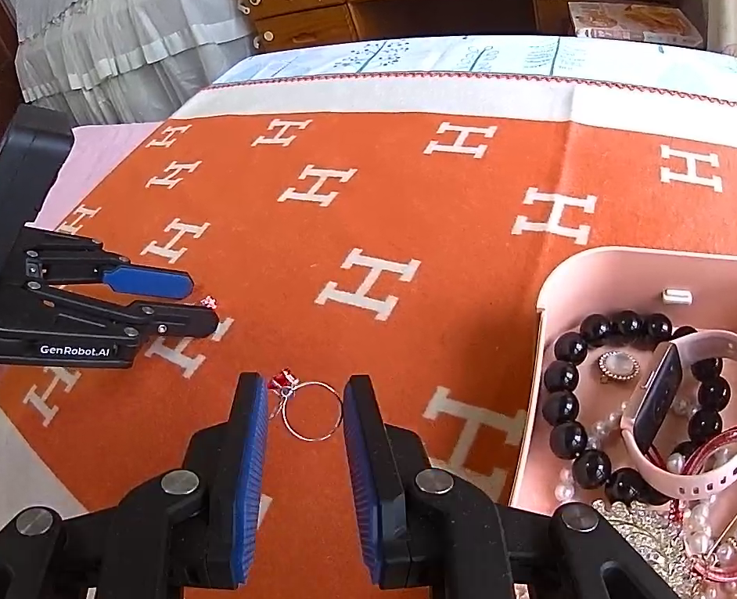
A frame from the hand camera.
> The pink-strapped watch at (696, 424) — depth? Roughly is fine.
Roughly 15 cm from the viewpoint.
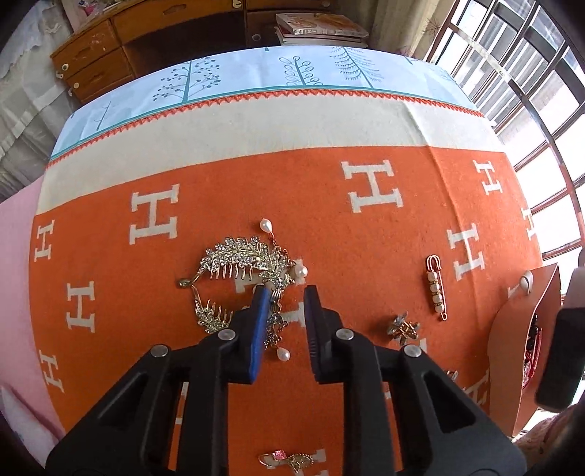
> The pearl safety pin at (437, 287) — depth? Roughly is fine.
Roughly 14 cm from the viewpoint.
